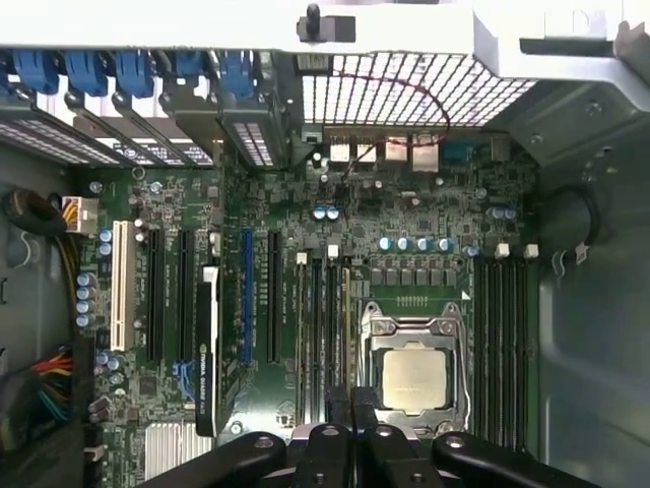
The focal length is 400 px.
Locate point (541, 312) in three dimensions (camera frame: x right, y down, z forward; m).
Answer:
(0.155, 0.044, 0.284)

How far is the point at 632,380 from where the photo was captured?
20.0 centimetres

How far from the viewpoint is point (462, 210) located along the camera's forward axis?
0.936 ft

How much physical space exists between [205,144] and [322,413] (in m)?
0.189

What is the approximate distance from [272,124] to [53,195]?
0.164 metres

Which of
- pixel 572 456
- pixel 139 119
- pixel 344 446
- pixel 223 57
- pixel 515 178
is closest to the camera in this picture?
pixel 344 446

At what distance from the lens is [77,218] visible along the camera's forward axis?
0.254 meters

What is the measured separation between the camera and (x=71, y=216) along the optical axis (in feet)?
0.820

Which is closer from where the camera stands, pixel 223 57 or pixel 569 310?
pixel 223 57

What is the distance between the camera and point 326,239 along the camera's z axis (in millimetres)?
281

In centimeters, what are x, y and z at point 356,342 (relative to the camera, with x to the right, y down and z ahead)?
(2.3, 6.3, 27.8)

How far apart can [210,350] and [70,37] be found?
14.7cm

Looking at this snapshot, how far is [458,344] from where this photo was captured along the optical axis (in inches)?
10.98

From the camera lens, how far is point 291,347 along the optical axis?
0.278 m

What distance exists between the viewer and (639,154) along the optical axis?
0.633ft

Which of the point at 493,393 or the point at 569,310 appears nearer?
the point at 569,310

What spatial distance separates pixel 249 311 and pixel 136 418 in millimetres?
106

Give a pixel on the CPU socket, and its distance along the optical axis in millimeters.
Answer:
(415, 377), 273 millimeters
